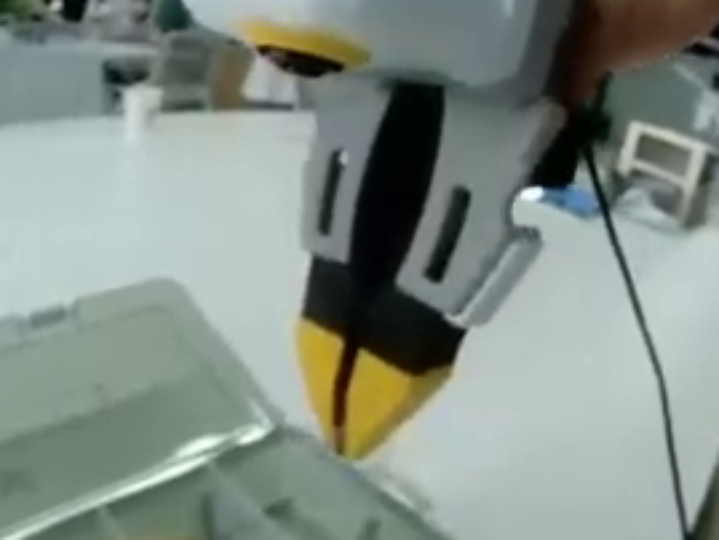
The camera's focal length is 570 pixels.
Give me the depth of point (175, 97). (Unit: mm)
Roughly 2851 millimetres.
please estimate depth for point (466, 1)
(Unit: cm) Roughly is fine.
It's roughly 10 centimetres from the lens.
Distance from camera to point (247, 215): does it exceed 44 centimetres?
Yes.
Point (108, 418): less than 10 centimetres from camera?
No.
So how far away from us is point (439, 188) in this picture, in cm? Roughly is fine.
Its depth is about 15 centimetres.
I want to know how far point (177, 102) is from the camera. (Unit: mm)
Somewhere near 2878 millimetres.
